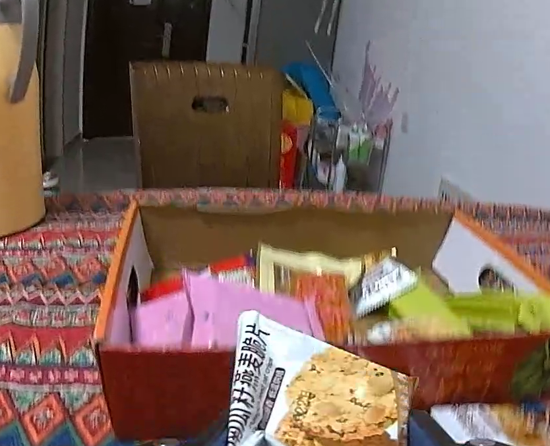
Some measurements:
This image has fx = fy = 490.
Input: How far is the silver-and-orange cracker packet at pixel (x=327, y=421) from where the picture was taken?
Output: Around 5.3in.
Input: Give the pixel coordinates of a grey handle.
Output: (x=30, y=42)
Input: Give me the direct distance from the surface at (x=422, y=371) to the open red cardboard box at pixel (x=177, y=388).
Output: The distance is about 5.6in.
